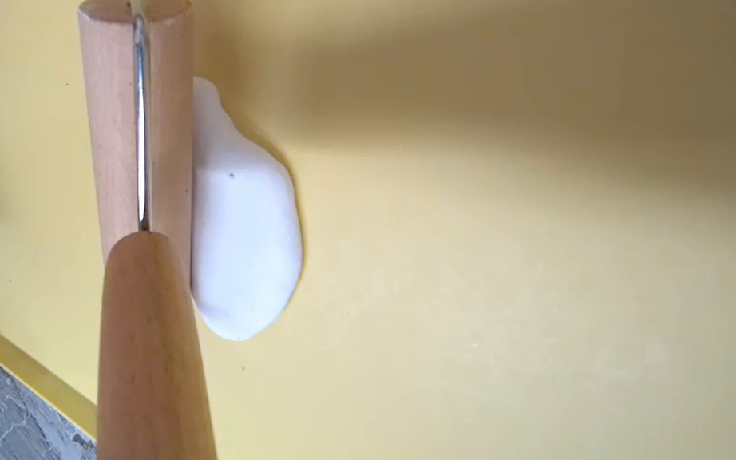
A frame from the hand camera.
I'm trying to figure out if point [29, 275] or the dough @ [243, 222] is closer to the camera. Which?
Looking at point [29, 275] and the dough @ [243, 222], the camera sits closer to the dough @ [243, 222].
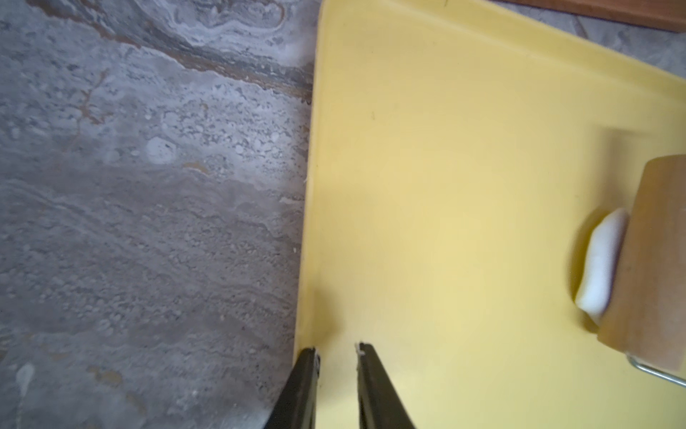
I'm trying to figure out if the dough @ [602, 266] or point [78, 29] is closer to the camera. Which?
Looking at the dough @ [602, 266] and point [78, 29], the camera sits closer to point [78, 29].
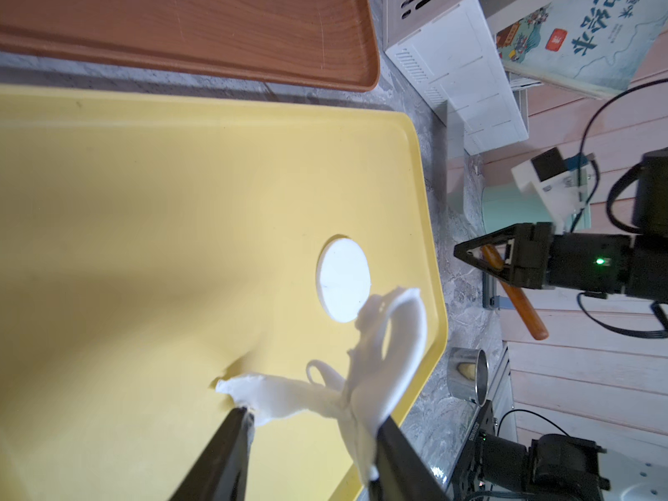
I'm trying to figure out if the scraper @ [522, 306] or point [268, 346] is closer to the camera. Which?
Looking at the scraper @ [522, 306] and point [268, 346], the camera sits closer to point [268, 346].
